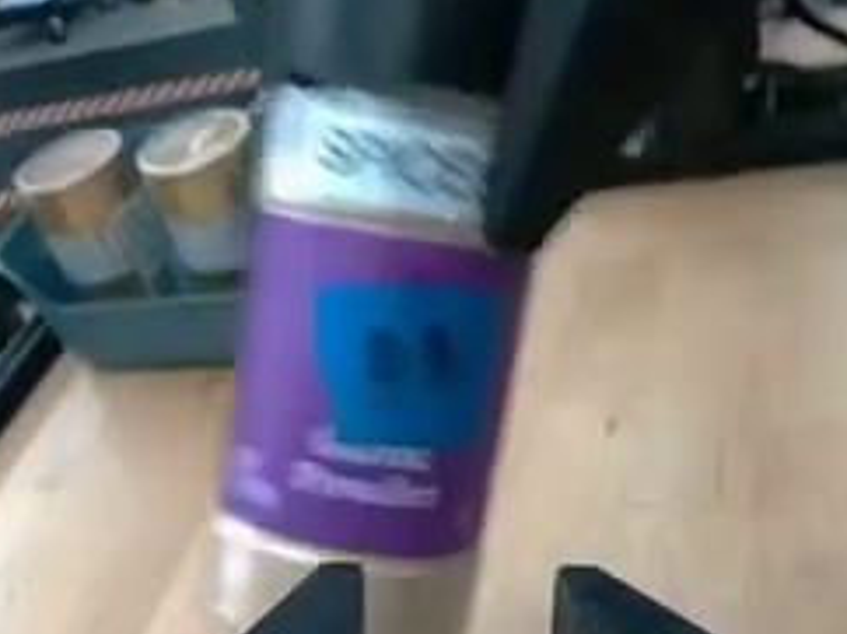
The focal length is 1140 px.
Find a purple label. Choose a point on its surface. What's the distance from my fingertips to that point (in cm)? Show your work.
Where the fingertips would meet: at (460, 632), depth ≈ 11.0 cm
Purple label: at (383, 313), depth ≈ 16.6 cm
Forward = object depth − fingertip depth = 16.6 − 11.0 = 5.6 cm
Right of the fingertips ≈ -0.6 cm
Down from the fingertips ≈ -3.7 cm
Total distance = √(forward² + right² + down²) = √(5.6² + (-0.6)² + (-3.7)²) = 6.7 cm
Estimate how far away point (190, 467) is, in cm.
54.0
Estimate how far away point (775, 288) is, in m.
0.505
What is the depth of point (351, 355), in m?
0.168
